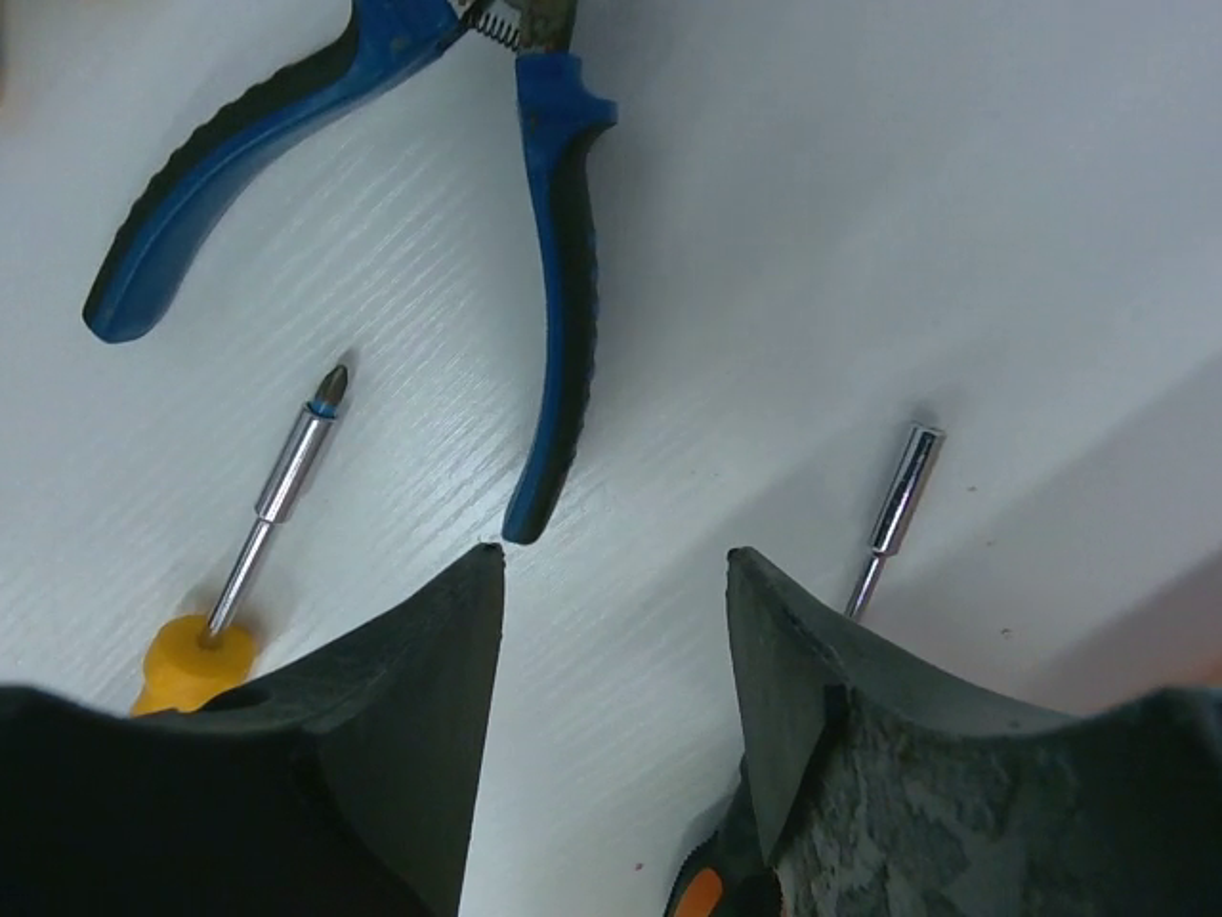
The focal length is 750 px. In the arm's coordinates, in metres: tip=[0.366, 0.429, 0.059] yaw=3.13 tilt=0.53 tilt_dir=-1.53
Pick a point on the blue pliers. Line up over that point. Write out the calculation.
Blue pliers: at (392, 39)
Where the gripper would land: (622, 478)
Offset right in the image ~ -0.042 m
Offset up in the image ~ 0.098 m
Image right, in the arm's axes = (cos(yaw), sin(yaw)) = (cos(3.13), sin(3.13)) = (-1.000, 0.012)
Image up, in the arm's axes = (-sin(yaw), cos(yaw)) = (-0.012, -1.000)
Move = offset right * image right + offset up * image up = -0.042 * (-1.000, 0.012) + 0.098 * (-0.012, -1.000) = (0.041, -0.099) m
Goal = tip + move = (0.366, 0.429) + (0.041, -0.099) = (0.407, 0.330) m
Distance to move = sqrt(0.041**2 + (-0.099)**2) = 0.107 m
Lined up before the move (within 0.02 m)? 0.107 >= 0.02, so no
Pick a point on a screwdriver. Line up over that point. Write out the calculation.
Screwdriver: at (201, 658)
Where the gripper would land: (622, 478)
Offset right in the image ~ -0.112 m
Offset up in the image ~ -0.046 m
Image right, in the arm's axes = (cos(yaw), sin(yaw)) = (cos(3.13), sin(3.13)) = (-1.000, 0.012)
Image up, in the arm's axes = (-sin(yaw), cos(yaw)) = (-0.012, -1.000)
Move = offset right * image right + offset up * image up = -0.112 * (-1.000, 0.012) + (-0.046) * (-0.012, -1.000) = (0.113, 0.045) m
Goal = tip + move = (0.366, 0.429) + (0.113, 0.045) = (0.479, 0.474) m
Distance to move = sqrt(0.113**2 + 0.045**2) = 0.122 m
Lined up before the move (within 0.02 m)? 0.122 >= 0.02, so no
